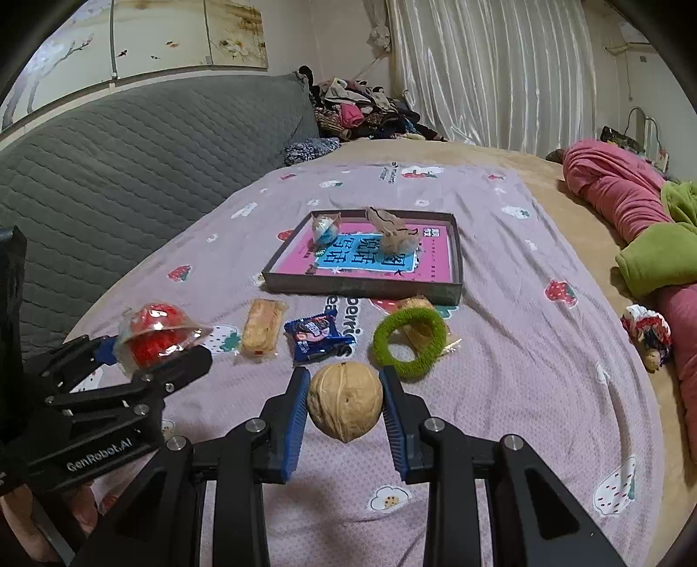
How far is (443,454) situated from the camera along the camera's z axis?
0.198 ft

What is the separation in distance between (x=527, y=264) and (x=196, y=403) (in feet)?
1.753

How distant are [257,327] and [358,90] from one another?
218.1cm

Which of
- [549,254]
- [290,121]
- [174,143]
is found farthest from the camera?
[290,121]

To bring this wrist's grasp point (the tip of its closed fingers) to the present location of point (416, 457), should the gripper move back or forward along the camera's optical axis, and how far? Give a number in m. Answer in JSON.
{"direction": "back", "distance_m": 0.065}

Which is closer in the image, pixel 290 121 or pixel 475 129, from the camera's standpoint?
pixel 290 121

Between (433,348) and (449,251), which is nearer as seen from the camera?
(433,348)

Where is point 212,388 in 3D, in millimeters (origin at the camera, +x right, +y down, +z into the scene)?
(-159, 99, 278)

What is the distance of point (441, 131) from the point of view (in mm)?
1973

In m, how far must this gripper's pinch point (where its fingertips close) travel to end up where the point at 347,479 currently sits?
0.126

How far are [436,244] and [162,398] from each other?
1.519ft

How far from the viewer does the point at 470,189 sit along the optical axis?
2.079 ft

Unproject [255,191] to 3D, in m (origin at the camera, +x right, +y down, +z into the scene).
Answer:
(-0.304, -0.379, 0.805)

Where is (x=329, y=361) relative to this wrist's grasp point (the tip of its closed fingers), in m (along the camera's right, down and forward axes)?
(-0.019, 0.027, 0.166)

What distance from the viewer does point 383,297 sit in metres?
0.375

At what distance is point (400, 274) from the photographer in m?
0.407

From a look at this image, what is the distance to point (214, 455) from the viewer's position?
0.206ft

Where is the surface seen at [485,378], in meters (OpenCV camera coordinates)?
(0.147, 0.077, 0.246)

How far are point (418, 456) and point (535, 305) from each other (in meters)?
0.352

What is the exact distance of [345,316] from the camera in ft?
1.173

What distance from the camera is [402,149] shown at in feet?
3.891

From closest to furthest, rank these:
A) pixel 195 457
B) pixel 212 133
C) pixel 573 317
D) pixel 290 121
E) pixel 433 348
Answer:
pixel 195 457 → pixel 433 348 → pixel 573 317 → pixel 212 133 → pixel 290 121

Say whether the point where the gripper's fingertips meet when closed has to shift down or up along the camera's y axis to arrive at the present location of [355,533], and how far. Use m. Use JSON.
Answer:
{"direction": "down", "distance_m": 0.145}

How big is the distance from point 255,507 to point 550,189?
107.6 centimetres

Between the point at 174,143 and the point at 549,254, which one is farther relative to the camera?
the point at 174,143

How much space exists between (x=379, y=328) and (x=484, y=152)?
1.365 metres

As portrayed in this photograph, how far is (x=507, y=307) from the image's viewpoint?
0.317 metres
